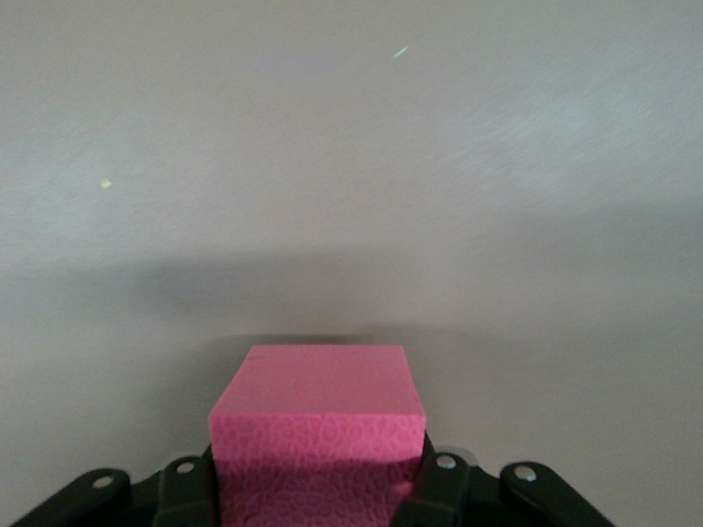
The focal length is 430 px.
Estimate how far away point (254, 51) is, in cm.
20.0
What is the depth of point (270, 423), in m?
0.111
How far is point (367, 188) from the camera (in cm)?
20.5
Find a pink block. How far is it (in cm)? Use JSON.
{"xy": [319, 425], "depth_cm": 11.1}
